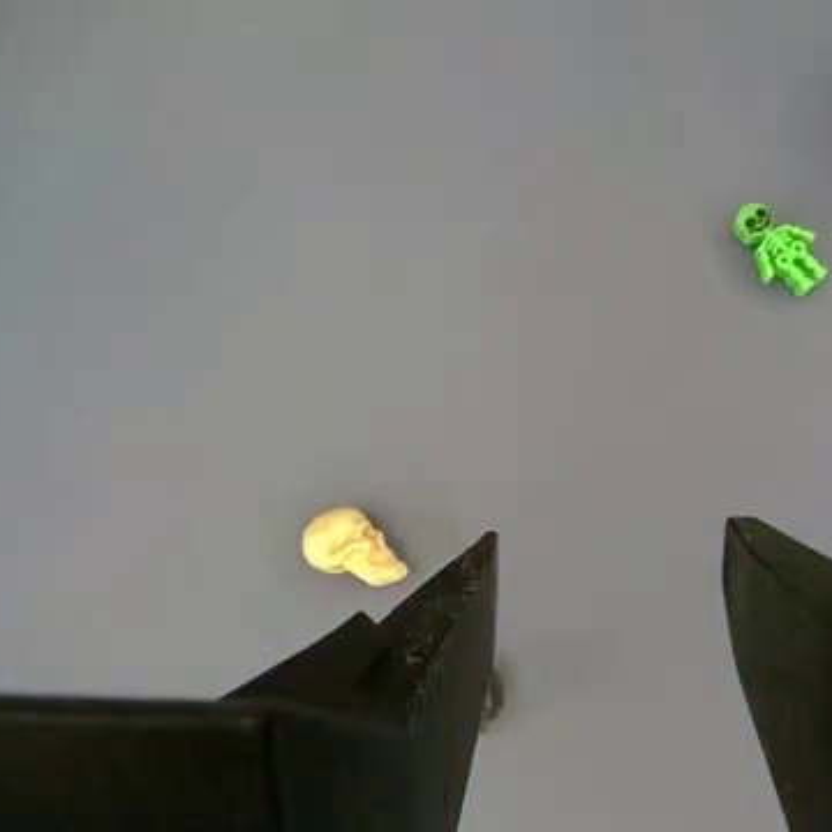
Input: An arrow in the image starts at the green skeleton at 786,262 and ends at the cream skull at 345,546. Ignoring vertical movement, which way does it point, right or left?
Output: left
Input: Before grasping, the arm should get the green skeleton at 786,262 into the image centre. Should the camera yaw right or left?
Output: right
